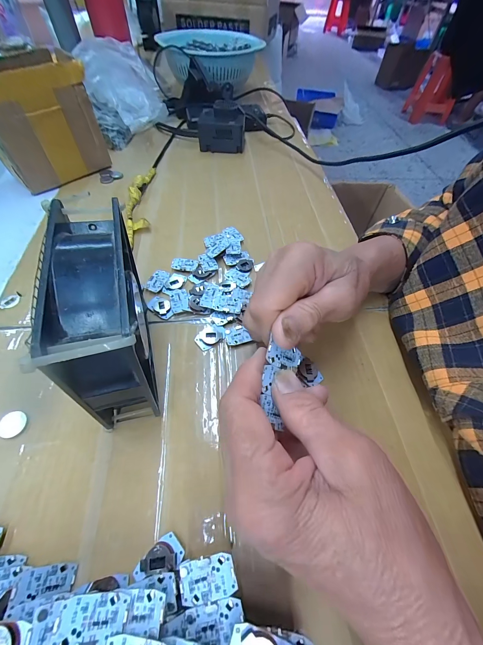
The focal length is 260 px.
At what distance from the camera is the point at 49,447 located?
0.197m

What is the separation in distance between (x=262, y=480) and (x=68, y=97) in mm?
466

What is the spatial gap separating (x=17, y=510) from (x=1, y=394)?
0.091m

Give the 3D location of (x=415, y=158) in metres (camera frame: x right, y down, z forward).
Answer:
(1.310, -1.236, 1.976)

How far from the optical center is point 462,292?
0.215m

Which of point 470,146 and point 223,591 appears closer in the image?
point 223,591

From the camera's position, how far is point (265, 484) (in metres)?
0.105

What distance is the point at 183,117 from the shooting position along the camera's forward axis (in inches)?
21.40

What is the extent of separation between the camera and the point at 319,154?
195.0 cm

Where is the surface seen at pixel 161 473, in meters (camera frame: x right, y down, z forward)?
(-0.058, 0.109, 0.190)

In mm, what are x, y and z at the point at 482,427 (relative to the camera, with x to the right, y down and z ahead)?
(157, 68, 171)

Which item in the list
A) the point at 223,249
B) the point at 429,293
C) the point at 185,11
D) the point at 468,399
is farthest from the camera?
the point at 185,11

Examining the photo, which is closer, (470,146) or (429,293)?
(429,293)

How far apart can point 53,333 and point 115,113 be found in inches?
20.40

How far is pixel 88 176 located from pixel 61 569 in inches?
17.95

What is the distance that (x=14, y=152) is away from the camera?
0.329m

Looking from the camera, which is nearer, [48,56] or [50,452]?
[50,452]

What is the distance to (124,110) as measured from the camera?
0.441m

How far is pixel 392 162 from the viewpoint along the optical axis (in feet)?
6.485

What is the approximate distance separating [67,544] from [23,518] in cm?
3.7

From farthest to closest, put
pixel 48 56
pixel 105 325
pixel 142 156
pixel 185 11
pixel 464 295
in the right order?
pixel 185 11, pixel 142 156, pixel 48 56, pixel 464 295, pixel 105 325

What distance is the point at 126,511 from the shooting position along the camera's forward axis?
0.176m
